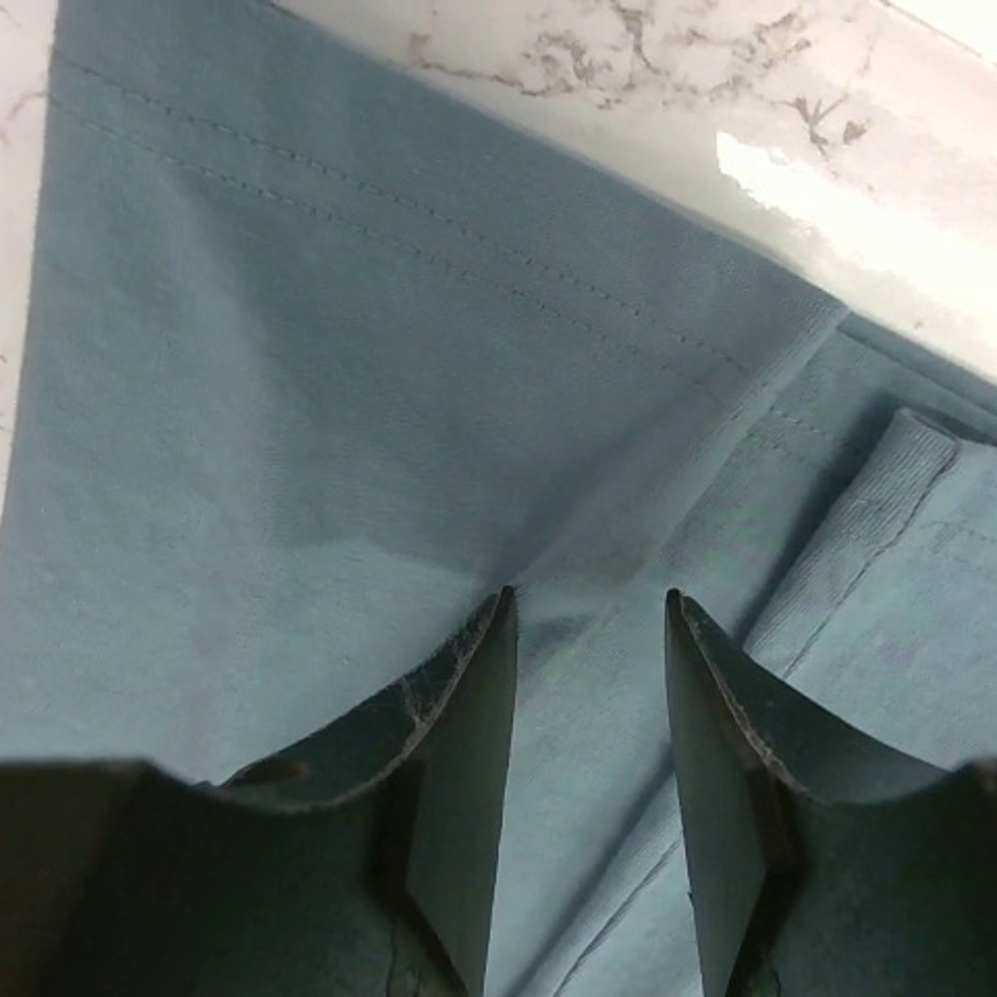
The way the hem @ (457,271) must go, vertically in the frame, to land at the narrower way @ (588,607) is down.
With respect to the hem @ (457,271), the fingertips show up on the right side of the frame.
